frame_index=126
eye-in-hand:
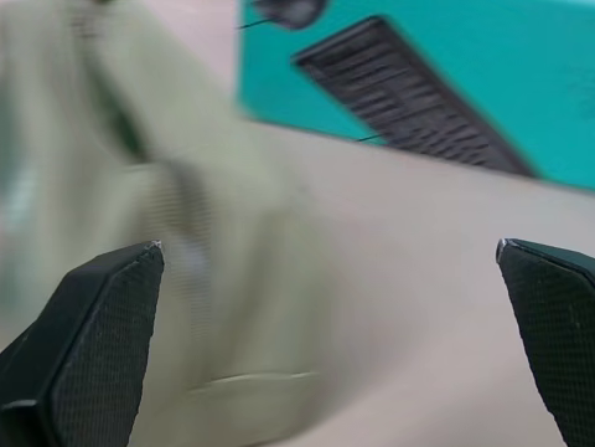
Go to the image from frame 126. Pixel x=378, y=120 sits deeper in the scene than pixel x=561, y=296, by 0.37 m.
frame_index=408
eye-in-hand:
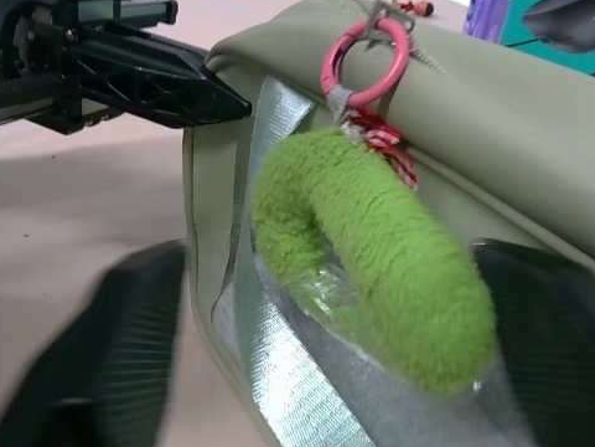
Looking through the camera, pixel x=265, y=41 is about 0.15 m away.
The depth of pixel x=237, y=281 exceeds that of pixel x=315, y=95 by 0.05 m.
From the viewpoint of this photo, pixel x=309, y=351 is 0.17 m away.
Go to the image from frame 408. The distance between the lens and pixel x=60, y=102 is 0.19 m.
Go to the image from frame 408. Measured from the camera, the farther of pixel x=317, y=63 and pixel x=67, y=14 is pixel x=67, y=14.
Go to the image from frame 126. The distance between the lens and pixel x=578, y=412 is 0.08 m.
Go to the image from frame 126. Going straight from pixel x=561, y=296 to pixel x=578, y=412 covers 0.02 m.
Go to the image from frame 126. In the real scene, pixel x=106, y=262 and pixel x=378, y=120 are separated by 0.40 m, point to point.
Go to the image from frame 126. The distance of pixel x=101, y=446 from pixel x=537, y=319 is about 0.08 m.
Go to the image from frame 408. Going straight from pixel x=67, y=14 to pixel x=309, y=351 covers 0.15 m.
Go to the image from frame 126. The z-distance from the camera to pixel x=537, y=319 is 0.09 m.
